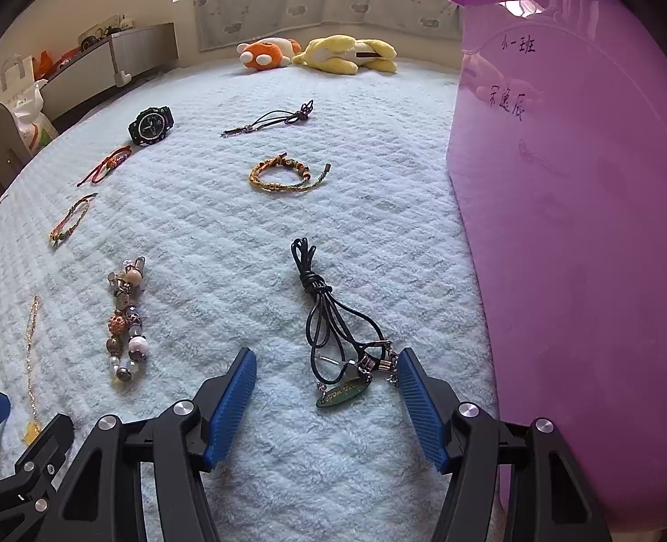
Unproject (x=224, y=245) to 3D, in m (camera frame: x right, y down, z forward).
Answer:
(-0.066, -0.017, 0.160)

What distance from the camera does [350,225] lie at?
17.7 centimetres

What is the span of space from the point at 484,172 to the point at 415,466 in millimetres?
158

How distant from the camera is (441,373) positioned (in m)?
0.117

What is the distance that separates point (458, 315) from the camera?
13.7 centimetres

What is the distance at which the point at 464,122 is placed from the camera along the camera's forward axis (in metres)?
0.173

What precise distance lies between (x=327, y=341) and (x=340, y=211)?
0.314 feet

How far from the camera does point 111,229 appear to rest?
16.9 cm

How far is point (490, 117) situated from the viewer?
12.2 cm

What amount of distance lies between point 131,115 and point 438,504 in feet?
2.355

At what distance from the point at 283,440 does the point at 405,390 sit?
0.054 meters

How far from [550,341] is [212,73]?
0.919m

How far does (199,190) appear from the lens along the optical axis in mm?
198

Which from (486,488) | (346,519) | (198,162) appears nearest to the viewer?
(486,488)

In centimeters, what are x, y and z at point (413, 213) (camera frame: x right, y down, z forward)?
(5.7, -4.1, 19.0)

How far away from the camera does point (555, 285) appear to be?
71mm

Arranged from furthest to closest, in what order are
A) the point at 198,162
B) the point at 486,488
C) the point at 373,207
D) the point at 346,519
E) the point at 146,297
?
the point at 198,162, the point at 373,207, the point at 146,297, the point at 346,519, the point at 486,488

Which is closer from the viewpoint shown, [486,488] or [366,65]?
[486,488]

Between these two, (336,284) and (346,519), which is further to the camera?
(336,284)

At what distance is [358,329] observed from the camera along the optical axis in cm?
13.0

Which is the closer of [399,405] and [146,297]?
[399,405]

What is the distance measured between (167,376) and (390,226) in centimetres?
15.8

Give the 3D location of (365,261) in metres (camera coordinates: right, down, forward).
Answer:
(0.018, -0.006, 0.158)
